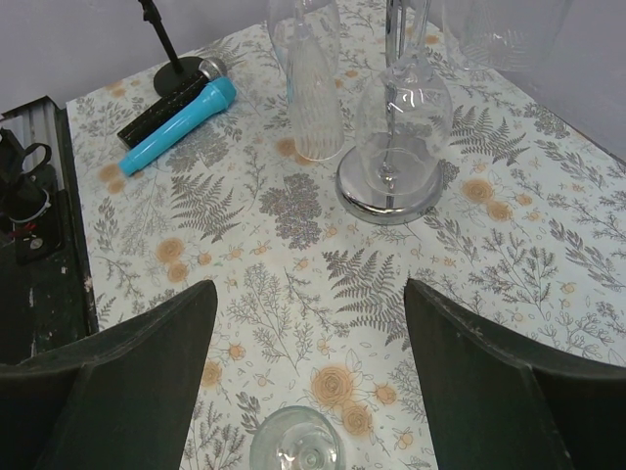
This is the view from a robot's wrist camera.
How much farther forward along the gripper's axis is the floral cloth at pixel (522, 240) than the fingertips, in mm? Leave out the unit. 218
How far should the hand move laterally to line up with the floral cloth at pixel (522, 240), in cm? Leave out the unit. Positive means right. 25.5
